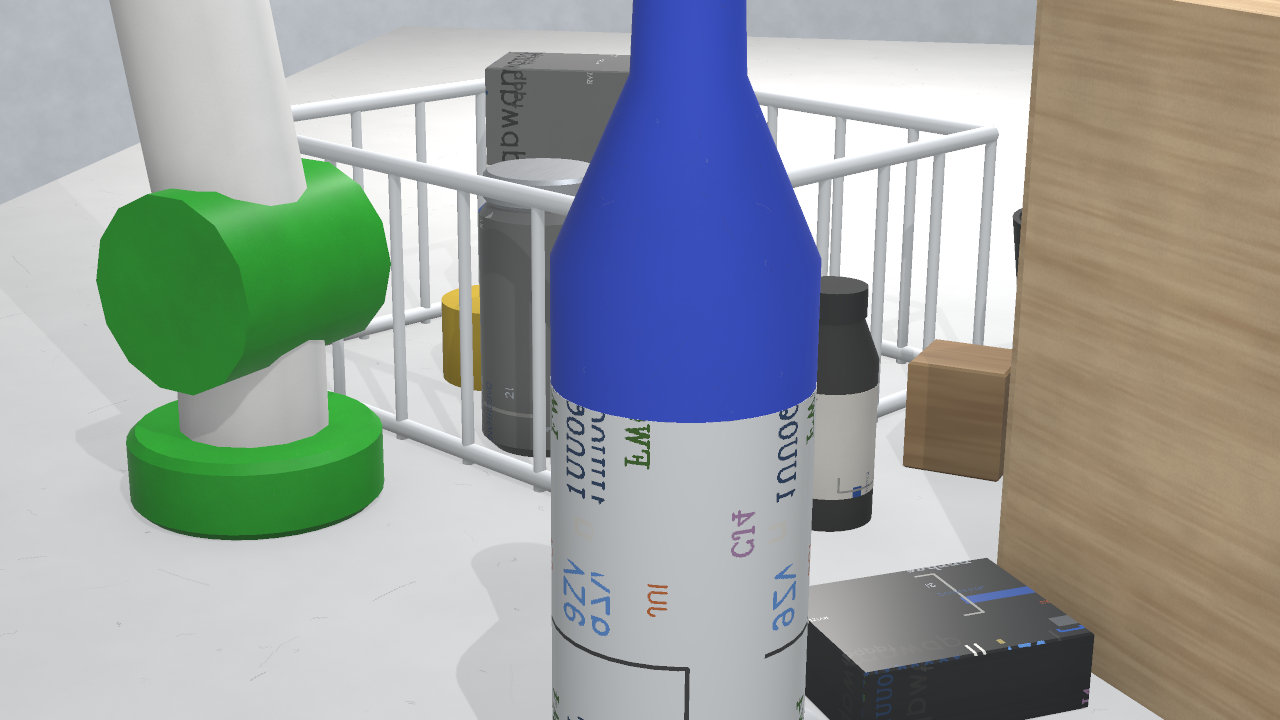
Which one is closer to the lens, the point at column 920, row 183 or the box at column 943, row 647, in this image? Return JSON. Answer: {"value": "box at column 943, row 647"}
Which one is closer to the lens, the point at column 971, row 428 or the point at column 1052, row 637, in this image? Return JSON. Answer: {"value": "point at column 1052, row 637"}
Which one is closer to the lens, the point at column 671, row 104 or the point at column 559, row 166, in this image? Return JSON. Answer: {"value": "point at column 671, row 104"}
